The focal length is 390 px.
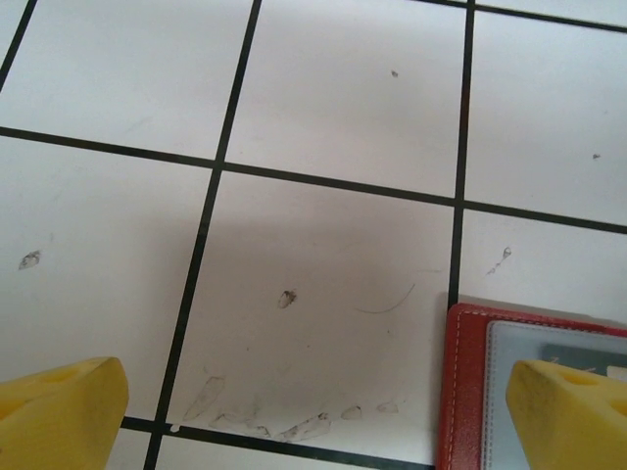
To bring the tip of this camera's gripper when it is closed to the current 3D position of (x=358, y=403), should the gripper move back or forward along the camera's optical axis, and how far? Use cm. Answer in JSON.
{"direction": "forward", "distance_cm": 4.4}

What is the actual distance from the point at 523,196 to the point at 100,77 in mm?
187

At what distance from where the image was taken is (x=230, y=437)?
134 millimetres

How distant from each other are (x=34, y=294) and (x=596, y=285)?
21.6cm

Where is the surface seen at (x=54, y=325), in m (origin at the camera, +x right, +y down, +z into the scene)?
(-0.094, 0.032, 0.141)

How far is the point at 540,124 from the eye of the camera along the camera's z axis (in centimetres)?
16.8

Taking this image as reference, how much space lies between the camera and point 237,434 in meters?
0.13

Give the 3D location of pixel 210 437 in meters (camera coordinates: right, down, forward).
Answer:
(-0.035, 0.069, 0.134)

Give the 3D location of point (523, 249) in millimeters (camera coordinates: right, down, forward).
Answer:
(85, 5, 154)

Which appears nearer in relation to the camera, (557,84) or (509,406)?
(509,406)

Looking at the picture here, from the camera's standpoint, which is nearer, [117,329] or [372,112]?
[117,329]

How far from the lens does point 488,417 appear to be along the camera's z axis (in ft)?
0.45

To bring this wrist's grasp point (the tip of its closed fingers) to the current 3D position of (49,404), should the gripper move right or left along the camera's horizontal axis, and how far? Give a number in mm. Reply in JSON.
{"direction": "left", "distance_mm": 49}

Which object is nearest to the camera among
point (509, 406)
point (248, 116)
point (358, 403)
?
point (509, 406)

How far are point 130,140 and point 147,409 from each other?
105 mm

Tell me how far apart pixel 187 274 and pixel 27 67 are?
0.12m

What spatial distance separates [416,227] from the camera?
0.15m

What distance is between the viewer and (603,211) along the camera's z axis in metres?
0.16

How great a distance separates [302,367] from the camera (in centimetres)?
14.0

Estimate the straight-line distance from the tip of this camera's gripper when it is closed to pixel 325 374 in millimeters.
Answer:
49

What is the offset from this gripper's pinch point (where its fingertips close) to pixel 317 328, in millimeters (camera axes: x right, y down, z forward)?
(1, 0, 50)

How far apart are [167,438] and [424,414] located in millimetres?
91

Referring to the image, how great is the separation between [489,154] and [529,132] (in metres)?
0.02

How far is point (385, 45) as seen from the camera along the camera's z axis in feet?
0.57

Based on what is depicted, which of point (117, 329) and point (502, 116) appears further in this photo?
point (502, 116)

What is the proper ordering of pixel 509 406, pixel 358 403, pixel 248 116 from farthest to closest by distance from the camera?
pixel 248 116
pixel 358 403
pixel 509 406

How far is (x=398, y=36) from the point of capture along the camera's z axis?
17.6cm
